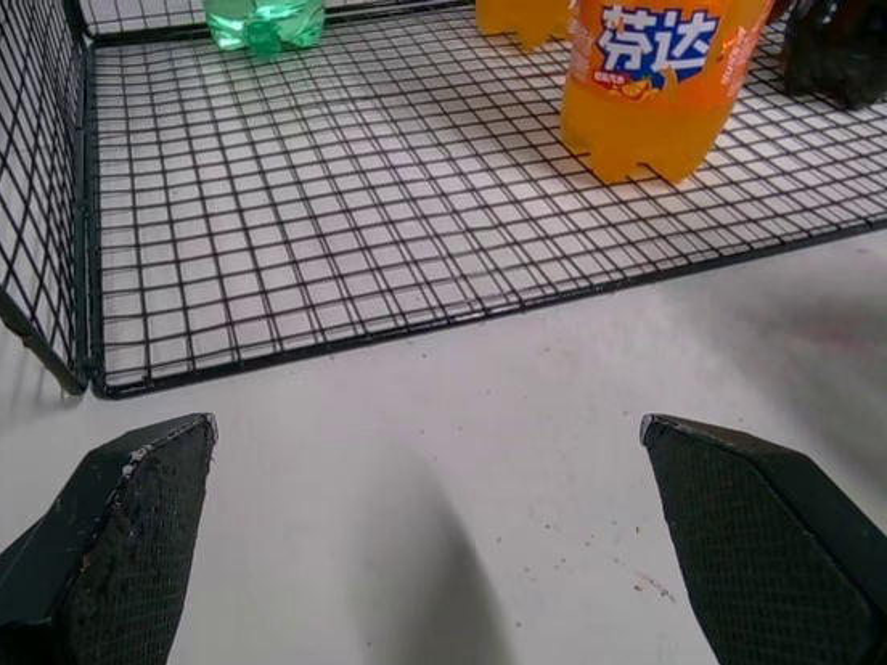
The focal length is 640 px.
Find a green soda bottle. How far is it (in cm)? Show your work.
Pixel: (293, 28)
Edges: (211, 28), (322, 28)
Apparent size = 322 − 211 = 111 px
True size ≈ 5.5 cm
Depth = focal length × true size / apparent size = 640 × 5.5 / 111 = 31.7 cm
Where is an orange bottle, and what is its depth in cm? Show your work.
Pixel: (656, 65)
Edges: (566, 91), (738, 91)
Apparent size = 738 − 566 = 172 px
True size ≈ 5.6 cm
Depth = focal length × true size / apparent size = 640 × 5.6 / 172 = 20.8 cm
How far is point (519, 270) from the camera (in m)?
0.21
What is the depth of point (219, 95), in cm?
29.4
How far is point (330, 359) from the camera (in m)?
0.18
